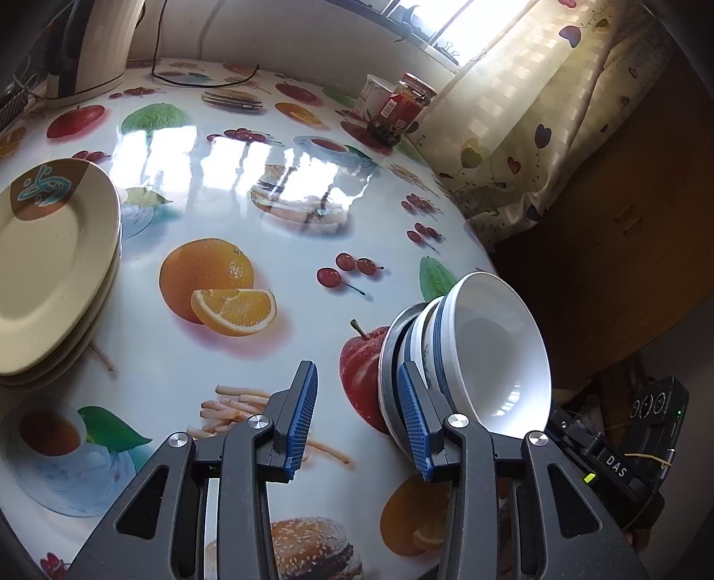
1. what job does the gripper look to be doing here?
Handling or stacking bowls
2. Give me the depth of the white tub at (373,92).
About 40.2 centimetres.
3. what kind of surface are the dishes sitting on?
They're on a table with a glossy white printed covering, near a window.
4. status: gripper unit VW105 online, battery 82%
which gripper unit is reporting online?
VW105
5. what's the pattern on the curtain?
It's a pale fabric with scattered heart shapes in dark and yellowish tones.
6. Compare the point at (382,497) with the point at (264,264): which one is closer to the camera?
The point at (382,497).
7. Check whether the distance from the camera to the point at (550,285) exceeds 110 centimetres. (Y/N)
N.
8. Looking at this photo, is the red label at (402,109) or the curtain at (536,134) farther from where the picture was taken?
The curtain.
